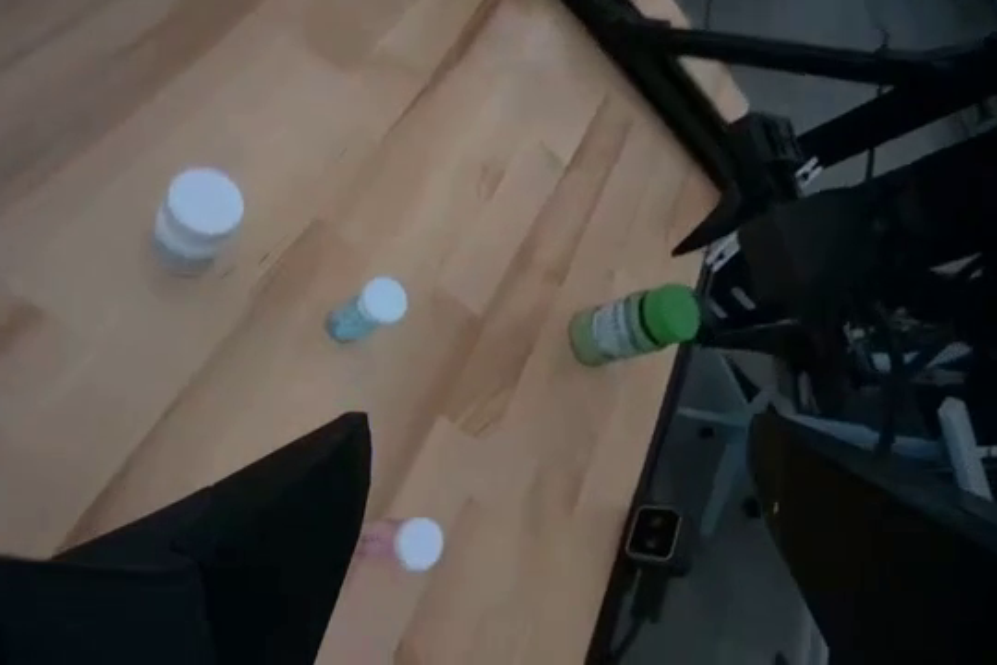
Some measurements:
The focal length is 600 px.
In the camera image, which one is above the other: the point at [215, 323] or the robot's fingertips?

In the camera image, the point at [215, 323] is above the robot's fingertips.

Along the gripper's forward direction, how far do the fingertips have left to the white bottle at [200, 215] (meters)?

It's 0.182 m.

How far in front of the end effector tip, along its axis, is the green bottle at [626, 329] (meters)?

0.335 m in the pointing direction.

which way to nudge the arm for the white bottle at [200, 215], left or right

The white bottle at [200, 215]? left.

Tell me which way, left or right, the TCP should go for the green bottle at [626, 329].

That's right.

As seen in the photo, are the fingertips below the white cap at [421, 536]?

No.

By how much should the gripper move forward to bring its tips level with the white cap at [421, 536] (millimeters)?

Still 165 mm.

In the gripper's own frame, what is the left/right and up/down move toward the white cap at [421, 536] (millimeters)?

The gripper should go 59 mm to the left and 151 mm down.

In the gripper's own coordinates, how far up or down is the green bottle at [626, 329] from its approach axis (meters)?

You'd move 0.094 m down.

